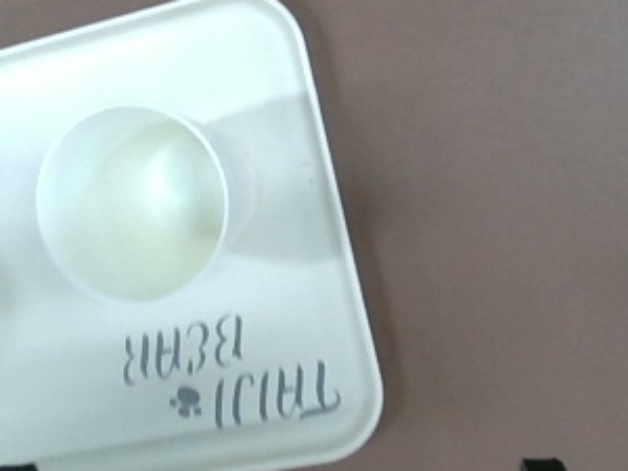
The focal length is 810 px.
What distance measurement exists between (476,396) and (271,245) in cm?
11.8

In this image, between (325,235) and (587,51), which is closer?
(587,51)

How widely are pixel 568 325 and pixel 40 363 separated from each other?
25.7 centimetres

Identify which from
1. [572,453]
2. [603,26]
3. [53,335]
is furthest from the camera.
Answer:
[53,335]

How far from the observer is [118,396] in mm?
407

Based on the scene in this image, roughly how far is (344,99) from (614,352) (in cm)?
16.7

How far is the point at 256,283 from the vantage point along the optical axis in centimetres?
38.7

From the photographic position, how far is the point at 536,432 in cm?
37.4

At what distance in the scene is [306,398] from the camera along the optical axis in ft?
1.275

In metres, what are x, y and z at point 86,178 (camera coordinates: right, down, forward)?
(-0.099, -0.025, 0.355)

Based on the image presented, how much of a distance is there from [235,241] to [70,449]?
0.136 metres

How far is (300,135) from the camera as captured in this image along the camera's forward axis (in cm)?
37.4

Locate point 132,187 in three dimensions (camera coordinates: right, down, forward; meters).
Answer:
(-0.087, -0.024, 0.393)

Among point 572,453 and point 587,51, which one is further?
point 572,453

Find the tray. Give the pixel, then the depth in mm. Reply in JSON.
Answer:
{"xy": [266, 82], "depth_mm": 373}

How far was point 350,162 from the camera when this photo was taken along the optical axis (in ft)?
1.228

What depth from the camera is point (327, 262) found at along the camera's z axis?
38.0 cm

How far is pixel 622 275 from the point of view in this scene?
0.358 m
